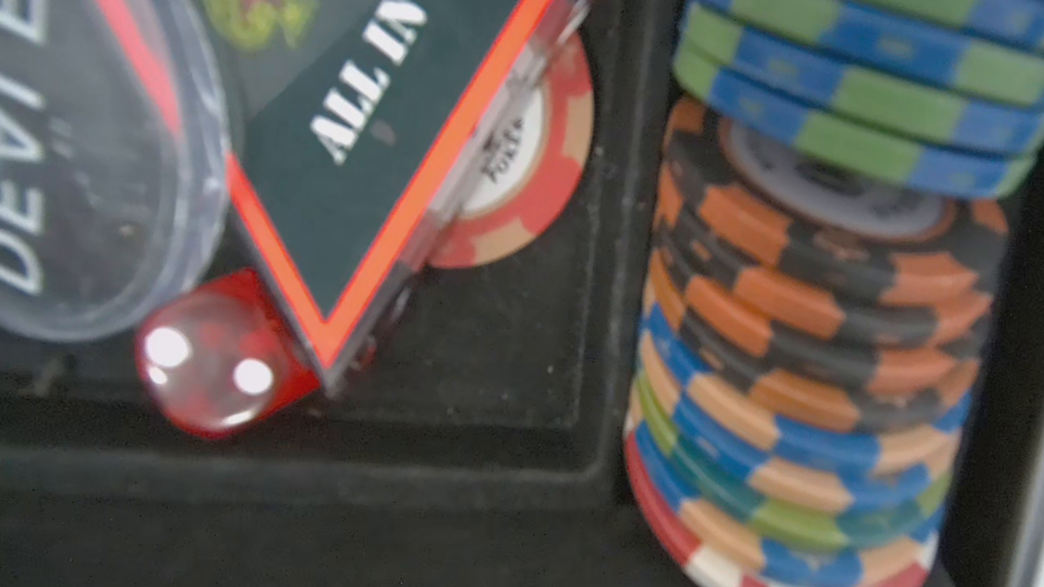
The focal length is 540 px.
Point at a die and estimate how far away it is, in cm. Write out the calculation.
Pixel: (219, 365)
Edges: (182, 297), (252, 421)
Size in pixels = sqrt((252 - 182)**2 + (421 - 297)**2) = 142 px
Real size ~ 1.9 cm
Depth = focal length * real size / size in pixels = 540 * 1.9 / 142 = 7.2 cm
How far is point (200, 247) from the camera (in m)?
0.08
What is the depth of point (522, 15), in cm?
7.5
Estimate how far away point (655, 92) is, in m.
0.07
